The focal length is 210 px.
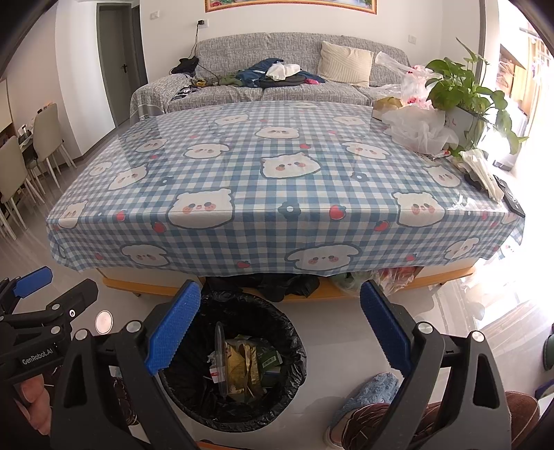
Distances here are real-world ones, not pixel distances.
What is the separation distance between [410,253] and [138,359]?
43.3 cm

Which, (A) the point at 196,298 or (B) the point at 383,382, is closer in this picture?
(A) the point at 196,298

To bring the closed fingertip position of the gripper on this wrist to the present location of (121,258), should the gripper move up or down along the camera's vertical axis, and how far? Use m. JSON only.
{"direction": "down", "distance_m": 0.034}

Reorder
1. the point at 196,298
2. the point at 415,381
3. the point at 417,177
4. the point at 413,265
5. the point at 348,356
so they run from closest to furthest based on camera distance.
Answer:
the point at 415,381
the point at 196,298
the point at 417,177
the point at 413,265
the point at 348,356

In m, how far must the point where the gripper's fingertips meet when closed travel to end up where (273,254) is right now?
0.219

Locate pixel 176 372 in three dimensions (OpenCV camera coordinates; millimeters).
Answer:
(-218, 301, 321)

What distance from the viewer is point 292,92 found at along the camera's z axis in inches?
41.89

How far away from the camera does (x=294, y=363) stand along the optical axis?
0.307 m

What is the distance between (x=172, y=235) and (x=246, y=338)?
0.343 metres

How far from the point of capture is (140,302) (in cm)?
62.8

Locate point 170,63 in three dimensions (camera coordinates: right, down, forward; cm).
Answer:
(-109.1, -157.7, 140.6)

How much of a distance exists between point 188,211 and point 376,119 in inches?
24.18

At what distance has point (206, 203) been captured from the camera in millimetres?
293

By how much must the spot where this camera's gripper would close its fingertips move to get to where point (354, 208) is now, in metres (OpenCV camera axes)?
(0.099, -0.060, 0.156)

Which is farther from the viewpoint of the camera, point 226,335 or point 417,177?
point 226,335

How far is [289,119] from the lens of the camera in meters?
0.535

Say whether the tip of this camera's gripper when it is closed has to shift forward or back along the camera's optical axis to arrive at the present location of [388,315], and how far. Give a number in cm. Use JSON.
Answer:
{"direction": "back", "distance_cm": 4.9}

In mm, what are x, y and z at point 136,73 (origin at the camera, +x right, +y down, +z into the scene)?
(-2475, -2572, 2277)

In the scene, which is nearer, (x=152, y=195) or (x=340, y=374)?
(x=152, y=195)

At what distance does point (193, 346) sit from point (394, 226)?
0.494m

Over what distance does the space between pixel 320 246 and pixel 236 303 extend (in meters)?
0.210

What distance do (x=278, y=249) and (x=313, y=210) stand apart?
90 mm

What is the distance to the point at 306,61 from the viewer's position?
134.7 cm

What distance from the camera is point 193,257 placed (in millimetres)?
347

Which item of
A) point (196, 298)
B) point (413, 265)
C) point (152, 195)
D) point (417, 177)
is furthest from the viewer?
point (413, 265)

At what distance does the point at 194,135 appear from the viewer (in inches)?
18.99

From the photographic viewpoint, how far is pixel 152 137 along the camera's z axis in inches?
20.07
